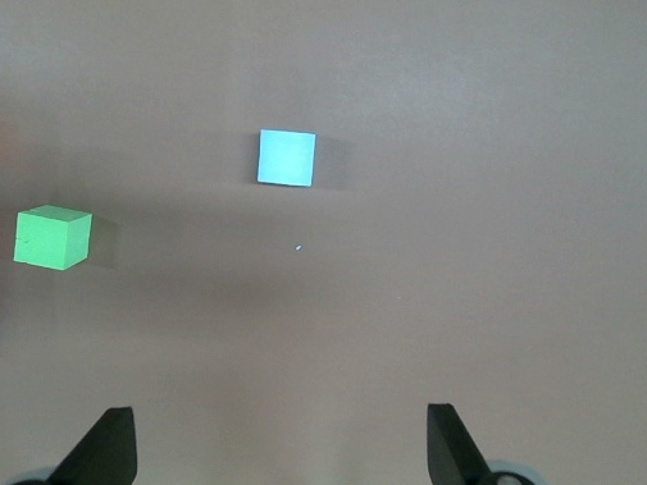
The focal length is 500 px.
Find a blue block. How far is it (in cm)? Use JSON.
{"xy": [287, 151], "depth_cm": 55.2}
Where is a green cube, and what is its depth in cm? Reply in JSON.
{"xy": [50, 234], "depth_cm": 57.2}
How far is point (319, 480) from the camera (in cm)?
69.7
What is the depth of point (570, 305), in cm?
64.1
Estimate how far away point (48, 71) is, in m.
0.596
